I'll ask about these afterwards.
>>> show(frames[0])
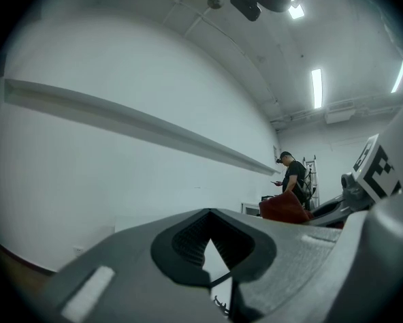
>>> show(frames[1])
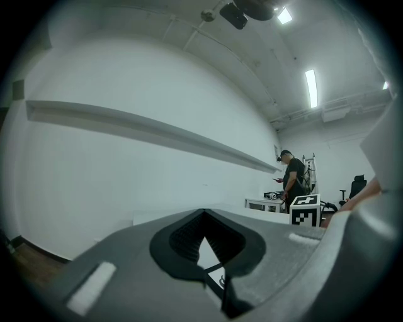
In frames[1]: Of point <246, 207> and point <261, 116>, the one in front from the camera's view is point <246, 207>.
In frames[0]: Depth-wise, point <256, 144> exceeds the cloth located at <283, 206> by 1.60 meters.
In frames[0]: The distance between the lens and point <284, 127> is 2.85 meters.
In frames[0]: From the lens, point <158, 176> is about 0.79 meters away.
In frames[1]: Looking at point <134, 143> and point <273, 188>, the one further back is point <273, 188>.
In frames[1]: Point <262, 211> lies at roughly 0.68 meters from the camera.
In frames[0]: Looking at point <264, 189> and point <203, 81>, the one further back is point <264, 189>.
